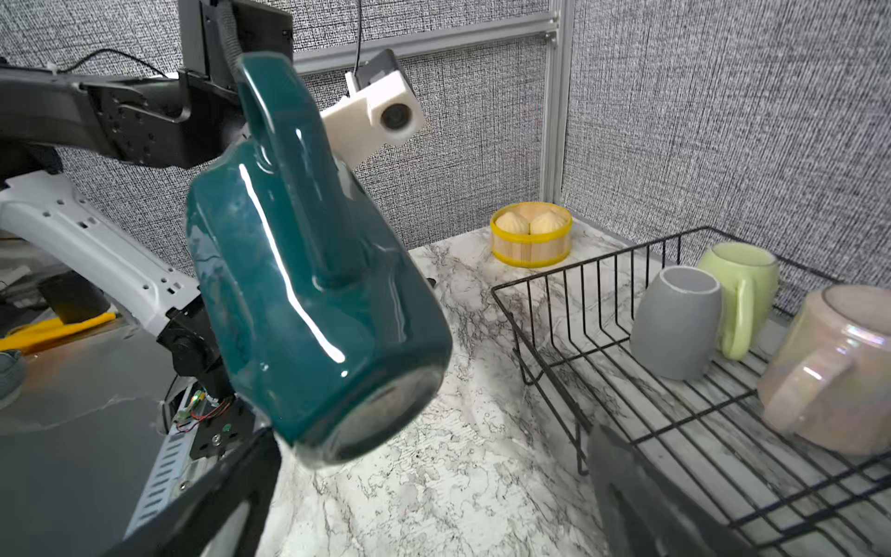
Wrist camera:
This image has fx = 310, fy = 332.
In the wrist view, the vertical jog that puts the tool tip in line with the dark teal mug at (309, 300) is 40 millimetres up.
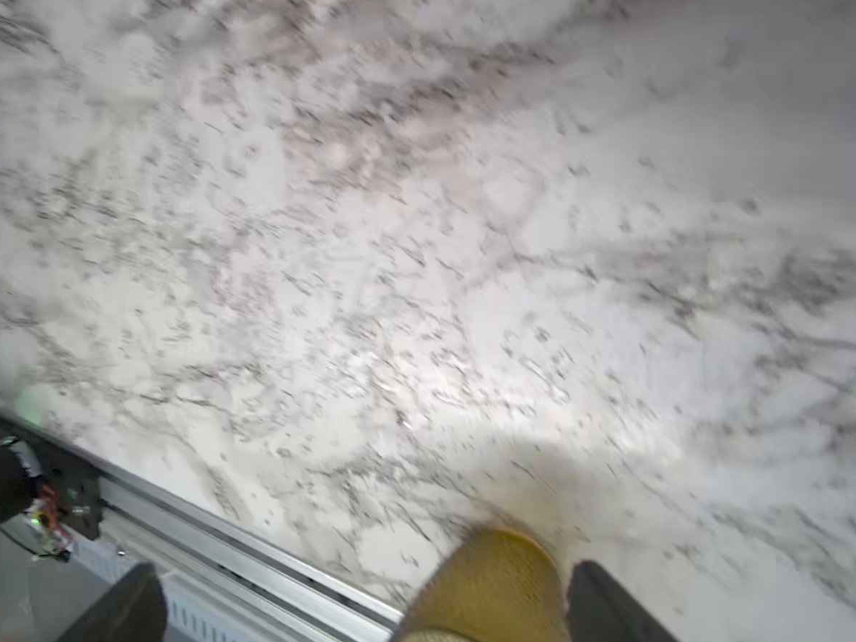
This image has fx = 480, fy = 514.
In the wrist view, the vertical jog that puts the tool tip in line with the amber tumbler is 87 millimetres down.
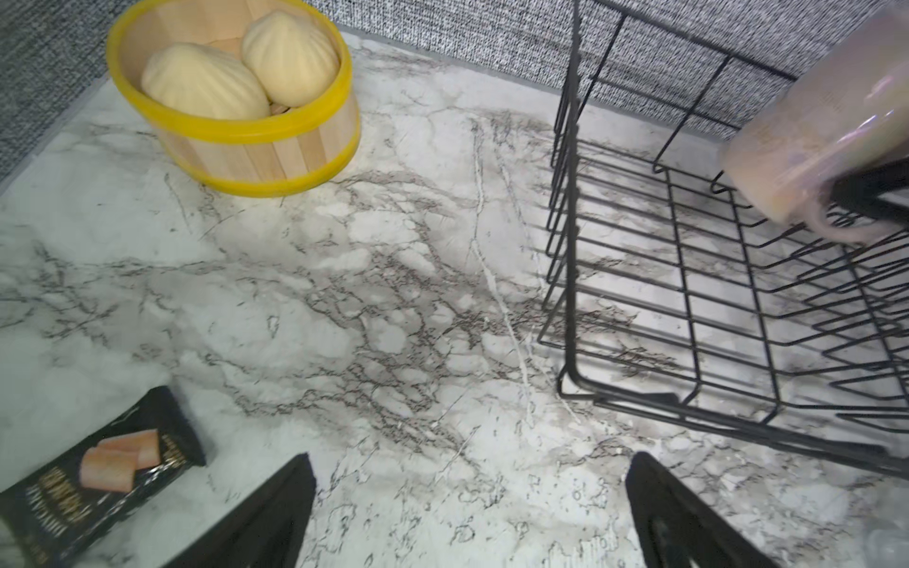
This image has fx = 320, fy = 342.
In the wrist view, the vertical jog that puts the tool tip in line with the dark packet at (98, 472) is 61 millimetres down.
